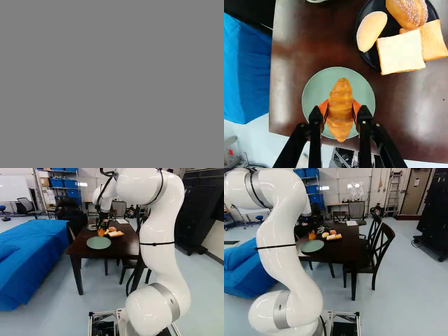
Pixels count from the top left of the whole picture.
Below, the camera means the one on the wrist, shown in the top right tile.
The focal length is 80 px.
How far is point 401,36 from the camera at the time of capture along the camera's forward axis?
0.760ft

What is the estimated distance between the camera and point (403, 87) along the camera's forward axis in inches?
11.05

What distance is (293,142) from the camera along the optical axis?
0.097 meters

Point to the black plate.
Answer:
(370, 59)

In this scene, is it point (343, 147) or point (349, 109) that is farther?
point (343, 147)

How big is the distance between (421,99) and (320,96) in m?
0.350

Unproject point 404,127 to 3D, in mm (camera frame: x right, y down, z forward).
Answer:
(231, 141, 291)

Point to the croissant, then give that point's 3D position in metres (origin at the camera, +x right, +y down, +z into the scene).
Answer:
[341,93], at (0.004, 0.011, 0.163)

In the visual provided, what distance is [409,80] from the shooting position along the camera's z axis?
0.276 metres

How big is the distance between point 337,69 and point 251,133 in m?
1.893

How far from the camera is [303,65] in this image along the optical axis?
1.024 ft

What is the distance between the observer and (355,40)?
0.283 meters

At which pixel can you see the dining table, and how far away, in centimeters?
(291, 87), 32.6 centimeters

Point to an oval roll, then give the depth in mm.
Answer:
(371, 31), 222 mm

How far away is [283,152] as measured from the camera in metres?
0.086

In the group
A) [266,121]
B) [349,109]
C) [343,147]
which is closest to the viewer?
[349,109]

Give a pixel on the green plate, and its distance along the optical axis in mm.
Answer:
(315,87), 307 mm

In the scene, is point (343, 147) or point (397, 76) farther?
point (343, 147)

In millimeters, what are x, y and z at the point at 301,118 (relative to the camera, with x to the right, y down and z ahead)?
(-149, 122, 333)

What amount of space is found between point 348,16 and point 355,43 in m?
0.094

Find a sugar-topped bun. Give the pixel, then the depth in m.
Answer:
(404, 13), 0.208 m

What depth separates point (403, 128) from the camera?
0.292 meters

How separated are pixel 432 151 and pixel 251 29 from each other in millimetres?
1233
